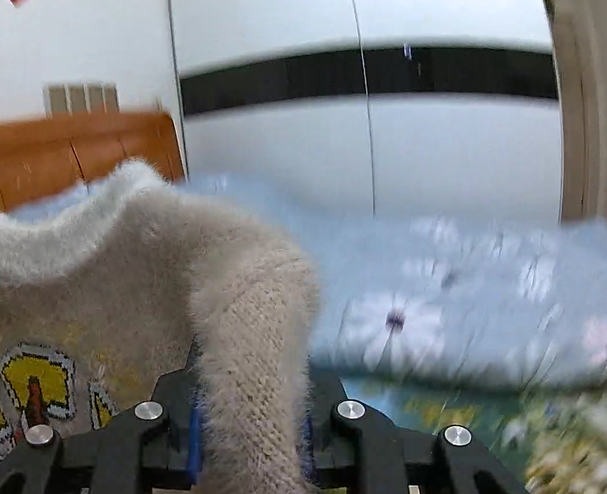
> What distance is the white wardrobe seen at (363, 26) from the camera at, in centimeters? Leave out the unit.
150.8
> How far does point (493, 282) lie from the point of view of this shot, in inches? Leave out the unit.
30.0
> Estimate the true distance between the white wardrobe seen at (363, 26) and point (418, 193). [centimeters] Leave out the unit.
87.6
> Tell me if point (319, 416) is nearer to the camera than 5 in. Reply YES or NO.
YES
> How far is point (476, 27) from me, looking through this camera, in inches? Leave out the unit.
53.1
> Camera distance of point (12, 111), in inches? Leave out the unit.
35.5
